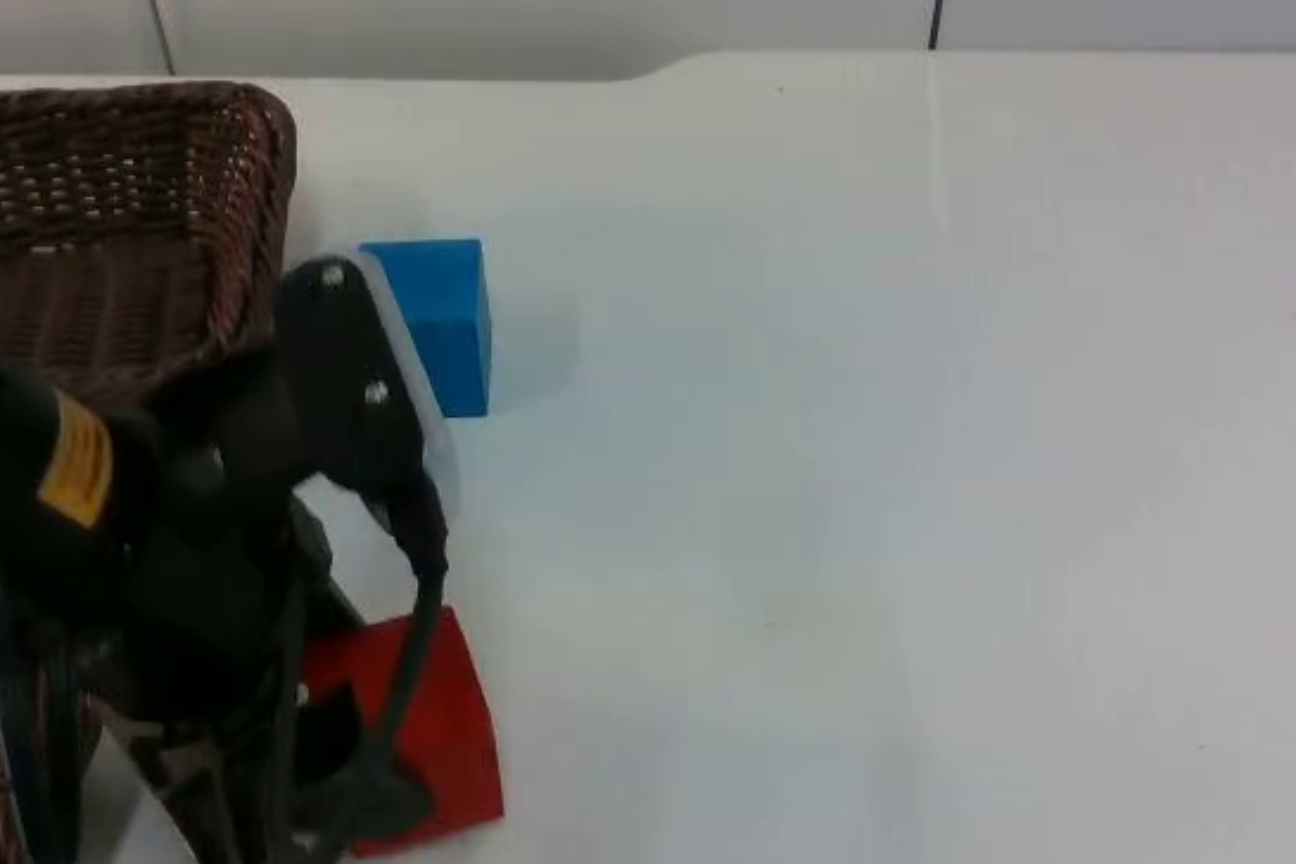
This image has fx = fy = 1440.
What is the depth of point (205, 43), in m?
0.770
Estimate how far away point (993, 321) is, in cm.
58.9
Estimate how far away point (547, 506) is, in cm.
53.7
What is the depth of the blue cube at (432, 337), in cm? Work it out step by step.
True span: about 6.7 cm
Endpoints: (420, 240), (443, 414)
Apparent span = sqrt((443 - 420)^2 + (414 - 240)^2) = 176 px
Depth = focal length * true span / apparent span = 1440 * 6.7 / 176 = 54.8 cm
